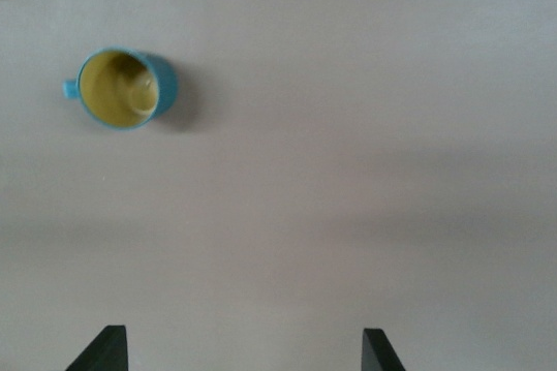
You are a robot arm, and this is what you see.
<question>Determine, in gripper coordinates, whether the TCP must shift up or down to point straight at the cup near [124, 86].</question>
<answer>up</answer>
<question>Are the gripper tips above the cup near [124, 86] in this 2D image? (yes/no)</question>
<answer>no</answer>
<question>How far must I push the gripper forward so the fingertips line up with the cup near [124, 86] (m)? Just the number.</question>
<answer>0.35</answer>
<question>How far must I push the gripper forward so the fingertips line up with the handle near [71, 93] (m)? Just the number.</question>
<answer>0.27</answer>
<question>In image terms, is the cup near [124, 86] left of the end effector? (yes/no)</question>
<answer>yes</answer>
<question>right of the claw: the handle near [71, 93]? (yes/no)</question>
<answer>no</answer>
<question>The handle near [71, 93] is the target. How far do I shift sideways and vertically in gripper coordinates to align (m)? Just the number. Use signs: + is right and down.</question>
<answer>[-0.20, -0.13]</answer>
